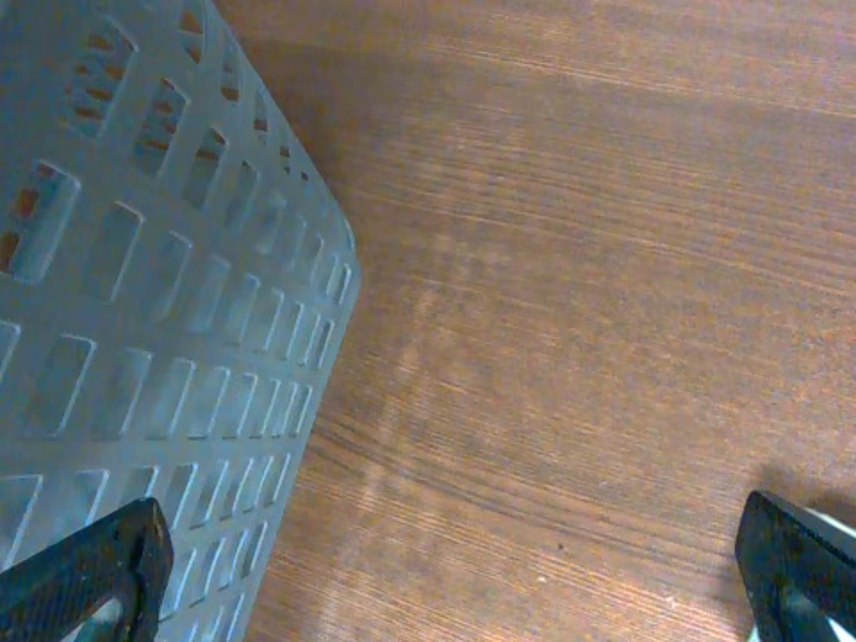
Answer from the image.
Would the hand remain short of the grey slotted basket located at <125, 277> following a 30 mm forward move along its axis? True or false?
true
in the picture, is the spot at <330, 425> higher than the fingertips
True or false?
true
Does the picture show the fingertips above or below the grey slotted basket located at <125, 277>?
below
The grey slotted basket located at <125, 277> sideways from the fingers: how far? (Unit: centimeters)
left by 9.2 cm
